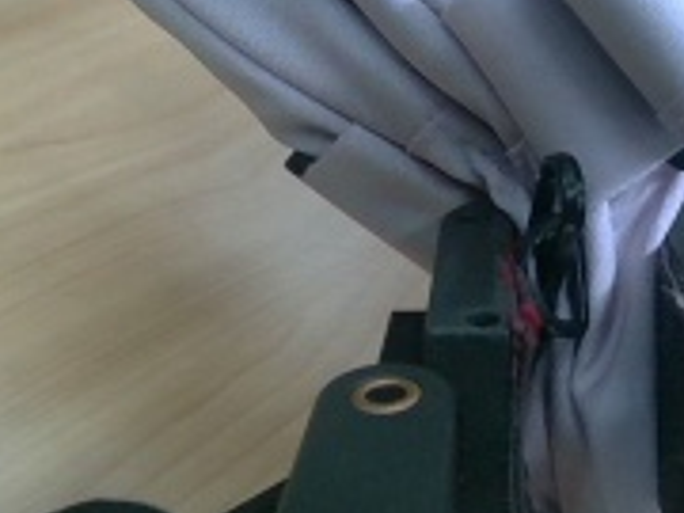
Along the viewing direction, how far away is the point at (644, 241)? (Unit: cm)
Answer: 9.1cm
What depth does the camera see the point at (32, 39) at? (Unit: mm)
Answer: 287mm
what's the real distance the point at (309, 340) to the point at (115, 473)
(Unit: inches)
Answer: 2.4in
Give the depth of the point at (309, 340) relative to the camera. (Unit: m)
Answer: 0.245m
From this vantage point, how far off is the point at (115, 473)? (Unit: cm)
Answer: 22.0cm
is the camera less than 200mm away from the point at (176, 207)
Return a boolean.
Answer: false
